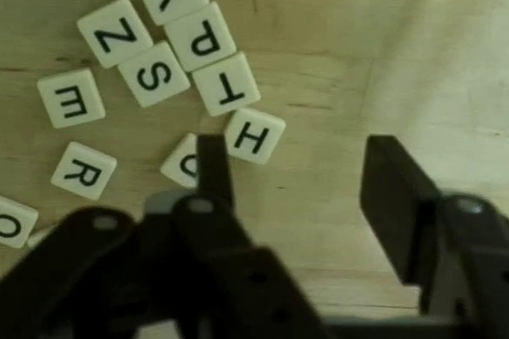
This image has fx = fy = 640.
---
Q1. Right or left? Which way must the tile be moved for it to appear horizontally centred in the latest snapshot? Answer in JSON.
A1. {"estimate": "right"}

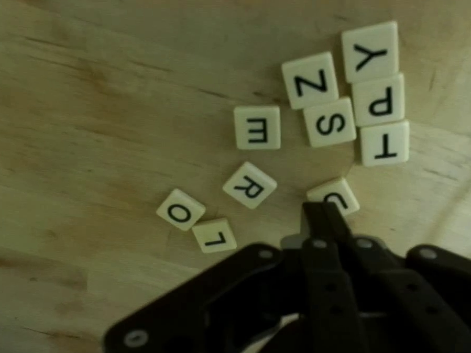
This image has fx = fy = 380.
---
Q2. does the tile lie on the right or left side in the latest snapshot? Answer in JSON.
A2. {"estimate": "right"}

